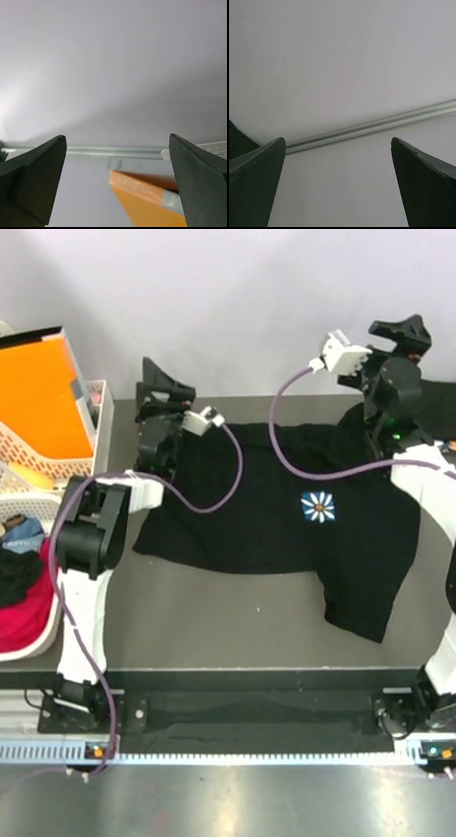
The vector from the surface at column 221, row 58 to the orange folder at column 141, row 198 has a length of 8.7 inches.
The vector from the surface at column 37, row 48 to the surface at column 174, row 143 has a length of 10.9 inches.
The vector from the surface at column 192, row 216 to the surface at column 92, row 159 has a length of 20.9 inches.
